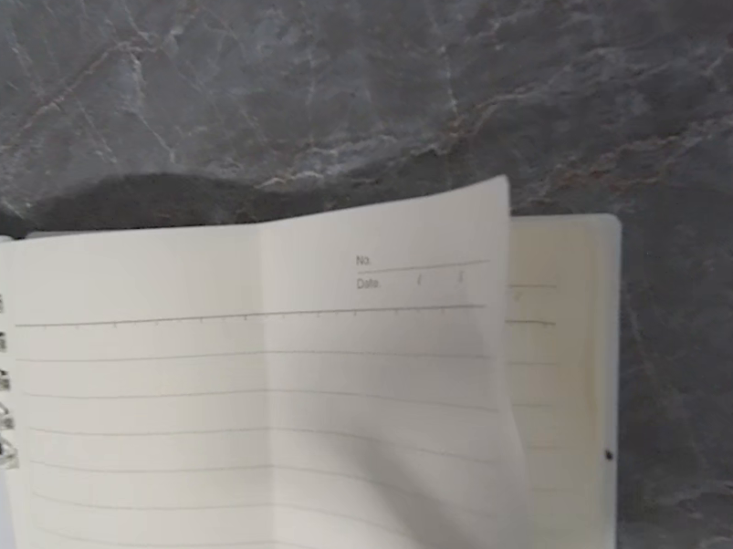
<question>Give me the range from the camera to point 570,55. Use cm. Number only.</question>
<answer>13.5</answer>
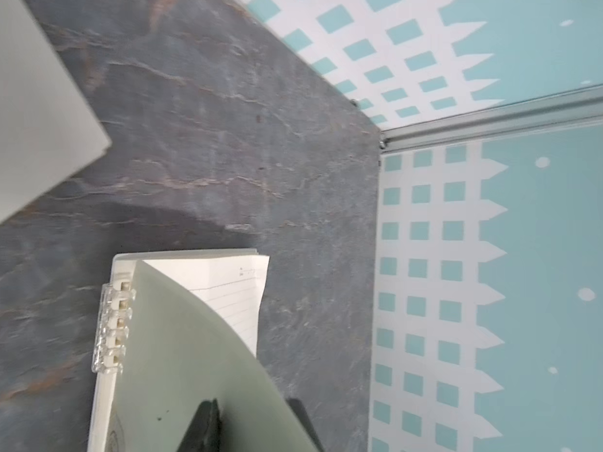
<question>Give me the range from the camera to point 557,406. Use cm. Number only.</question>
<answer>48.0</answer>
